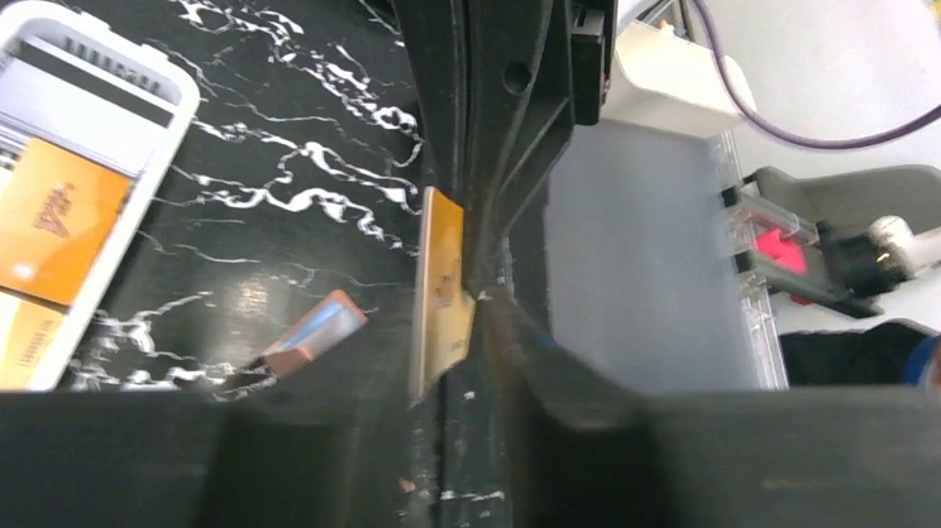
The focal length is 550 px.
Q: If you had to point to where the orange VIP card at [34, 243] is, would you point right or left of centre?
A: Left
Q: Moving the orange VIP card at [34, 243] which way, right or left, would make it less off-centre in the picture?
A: Right
